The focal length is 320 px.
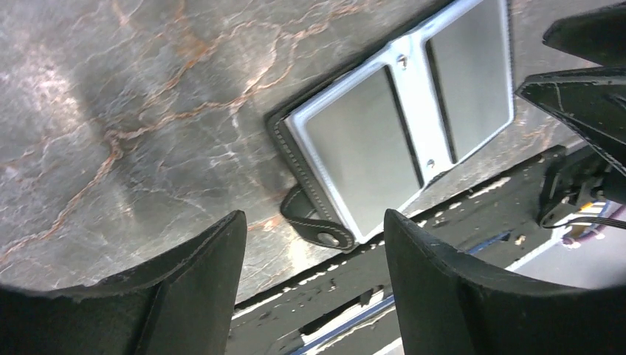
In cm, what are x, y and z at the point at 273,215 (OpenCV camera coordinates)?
(-2.4, 2.0, 17.1)

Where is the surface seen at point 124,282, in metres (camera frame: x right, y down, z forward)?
(-0.044, 0.024, 0.073)

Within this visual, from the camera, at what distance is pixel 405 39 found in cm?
15.6

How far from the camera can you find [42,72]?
0.11m

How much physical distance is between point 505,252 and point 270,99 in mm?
280

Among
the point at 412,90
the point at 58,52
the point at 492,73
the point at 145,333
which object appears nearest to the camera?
the point at 145,333

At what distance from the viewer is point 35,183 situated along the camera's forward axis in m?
0.12

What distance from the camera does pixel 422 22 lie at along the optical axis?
0.16m

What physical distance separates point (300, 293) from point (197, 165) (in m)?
0.11

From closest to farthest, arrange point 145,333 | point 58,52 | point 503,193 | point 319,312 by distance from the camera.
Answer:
point 145,333 < point 58,52 < point 319,312 < point 503,193

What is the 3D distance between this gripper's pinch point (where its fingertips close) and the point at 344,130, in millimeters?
46

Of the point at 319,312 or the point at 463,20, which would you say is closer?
the point at 463,20

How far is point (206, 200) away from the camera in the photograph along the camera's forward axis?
15.0 cm

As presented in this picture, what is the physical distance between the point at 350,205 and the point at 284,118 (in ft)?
0.21

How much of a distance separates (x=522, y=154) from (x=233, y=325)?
0.25m

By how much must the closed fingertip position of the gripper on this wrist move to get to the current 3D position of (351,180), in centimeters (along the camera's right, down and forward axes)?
(2.0, -1.7, 2.4)

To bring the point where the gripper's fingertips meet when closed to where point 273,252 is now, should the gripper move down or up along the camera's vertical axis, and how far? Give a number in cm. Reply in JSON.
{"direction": "down", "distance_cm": 2.3}

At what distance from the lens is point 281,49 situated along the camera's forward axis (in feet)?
0.45

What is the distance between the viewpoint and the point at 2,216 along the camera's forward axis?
0.12 m

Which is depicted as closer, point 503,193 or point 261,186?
point 261,186

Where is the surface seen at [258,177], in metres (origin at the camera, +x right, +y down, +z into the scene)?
(-0.029, 0.000, 0.158)

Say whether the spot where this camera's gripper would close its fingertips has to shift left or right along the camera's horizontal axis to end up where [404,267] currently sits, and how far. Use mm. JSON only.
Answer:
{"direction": "right", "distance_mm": 33}

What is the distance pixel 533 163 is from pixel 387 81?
0.19 metres

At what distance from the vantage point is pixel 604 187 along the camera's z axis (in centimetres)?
31.2

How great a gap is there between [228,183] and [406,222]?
83 millimetres

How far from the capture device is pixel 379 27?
0.15 m

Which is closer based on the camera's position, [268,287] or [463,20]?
[463,20]
